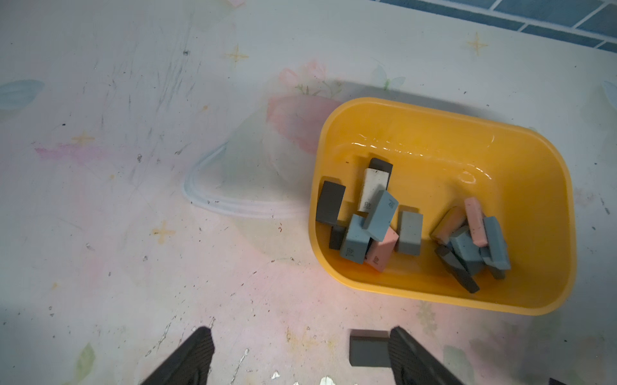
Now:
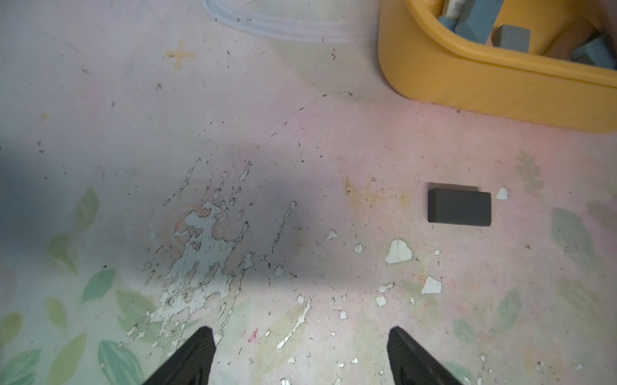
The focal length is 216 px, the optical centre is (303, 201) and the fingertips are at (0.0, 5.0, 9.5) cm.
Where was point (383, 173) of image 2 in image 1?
[316, 323]
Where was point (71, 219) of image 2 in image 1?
[72, 371]
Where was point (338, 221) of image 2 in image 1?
[280, 363]
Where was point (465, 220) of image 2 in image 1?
[375, 365]
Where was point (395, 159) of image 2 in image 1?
[325, 311]
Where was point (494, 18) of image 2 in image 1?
[390, 219]
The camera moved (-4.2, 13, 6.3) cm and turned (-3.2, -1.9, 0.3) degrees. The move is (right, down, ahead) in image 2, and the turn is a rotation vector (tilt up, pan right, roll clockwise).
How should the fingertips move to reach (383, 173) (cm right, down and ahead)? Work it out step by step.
Match in image 1: (316, 323)
Lens distortion: small, but non-square pixels can throw off triangulation
Depth ~ 17.3 cm
Right of the camera = (x - centre x) * depth / focal length = (383 - 303) * 17.3 / 216 = 6.4 cm
Down from the camera = (y - centre y) * depth / focal length = (173 - 201) * 17.3 / 216 = -2.2 cm
From the fingertips = (right, down, depth) - fingertips = (6.4, -2.2, 17.3) - (0.0, 5.0, 9.5) = (6.4, -7.2, 7.8) cm
Between the fingers? no
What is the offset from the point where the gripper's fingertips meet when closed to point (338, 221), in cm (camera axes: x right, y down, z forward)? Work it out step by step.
Match in image 1: (280, 363)
Lens distortion: small, but non-square pixels can throw off triangulation
Depth ~ 16.8 cm
Right of the camera ~ 2.7 cm
Down from the camera ~ 1.4 cm
From the fingertips = (right, down, depth) - fingertips = (2.7, 1.4, 16.8) - (0.0, 5.0, 9.5) = (2.7, -3.6, 7.3) cm
Between the fingers? no
